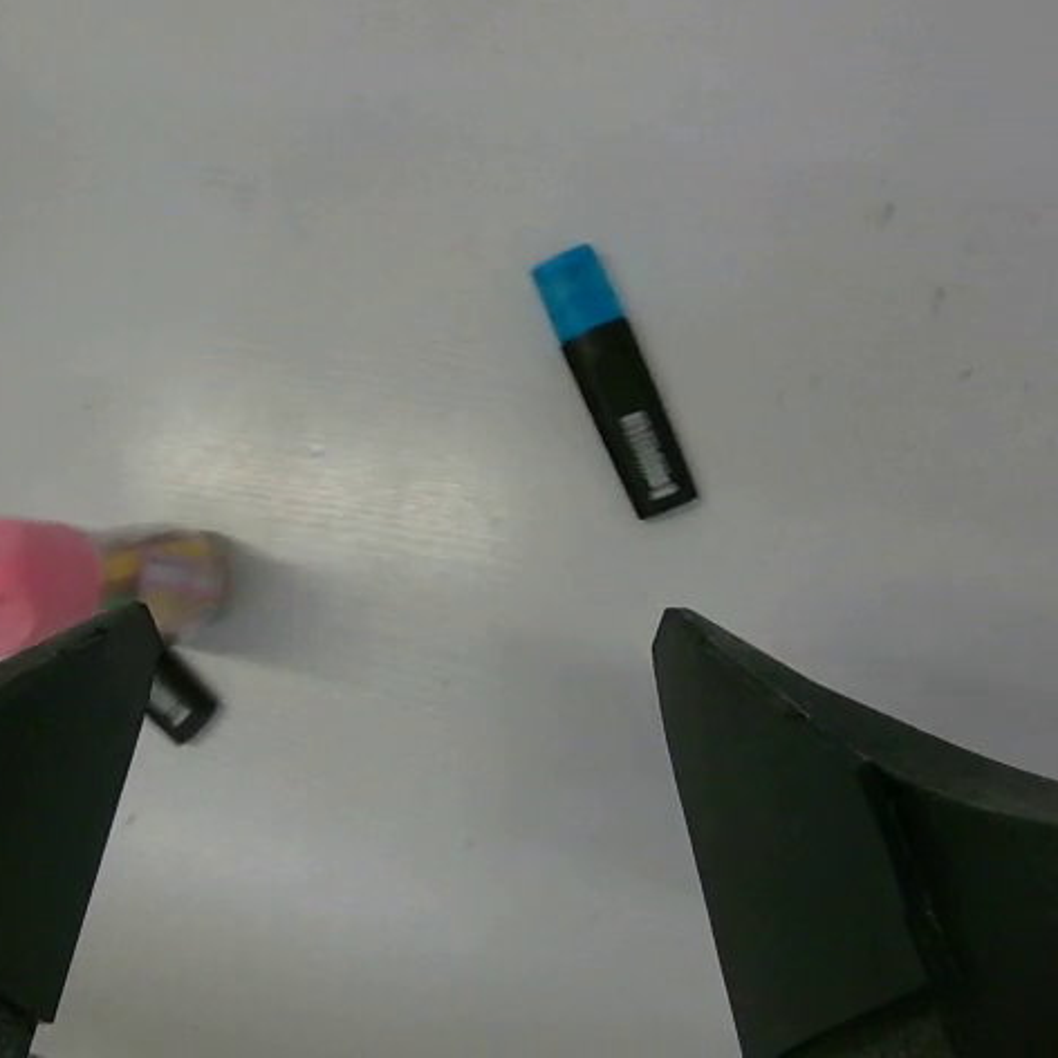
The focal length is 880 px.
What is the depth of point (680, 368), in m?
0.330
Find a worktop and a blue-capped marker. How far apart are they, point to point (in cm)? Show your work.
Worktop: pixel (819, 164), depth ≈ 32.4 cm
Blue-capped marker: pixel (615, 382), depth ≈ 32.2 cm
Gap across the image ≈ 11.2 cm
Depth gap = 32.4 − 32.2 = 0.2 cm
Distance = √(gap across the image² + depth gap²) = √(11.2² + 0.2²) = 11.2 cm
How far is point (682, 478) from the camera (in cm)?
31.9
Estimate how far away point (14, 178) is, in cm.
39.7
